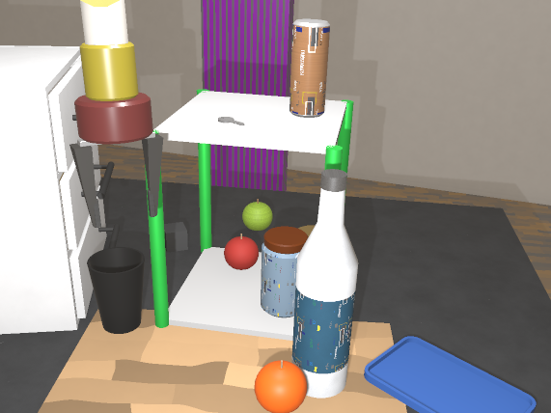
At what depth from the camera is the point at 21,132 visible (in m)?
0.79

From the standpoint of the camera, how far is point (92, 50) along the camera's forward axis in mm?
641

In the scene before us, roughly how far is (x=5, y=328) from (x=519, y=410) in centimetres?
73.3

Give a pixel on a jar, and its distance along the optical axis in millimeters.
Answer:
[280,269], 897 millimeters

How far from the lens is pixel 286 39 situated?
2133mm

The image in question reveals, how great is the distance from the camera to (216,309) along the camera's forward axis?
0.95m

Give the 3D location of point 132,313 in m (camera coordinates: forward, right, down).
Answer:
(0.896, -0.212, 0.158)

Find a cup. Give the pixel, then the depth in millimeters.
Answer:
[118,288], 861 millimeters

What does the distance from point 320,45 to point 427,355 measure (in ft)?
1.54

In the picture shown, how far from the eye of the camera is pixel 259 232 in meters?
1.24

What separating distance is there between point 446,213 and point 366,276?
36.2 centimetres

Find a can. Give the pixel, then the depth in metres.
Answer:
(309, 68), 0.861 metres

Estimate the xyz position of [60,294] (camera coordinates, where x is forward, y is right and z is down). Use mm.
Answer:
(887, -315, 130)

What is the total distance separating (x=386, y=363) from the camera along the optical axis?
853mm

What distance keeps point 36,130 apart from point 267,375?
431mm

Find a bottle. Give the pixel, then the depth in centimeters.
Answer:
(325, 294), 72.4 centimeters

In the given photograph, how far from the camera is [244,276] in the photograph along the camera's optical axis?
3.445ft

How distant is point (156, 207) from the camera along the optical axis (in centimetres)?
74.9
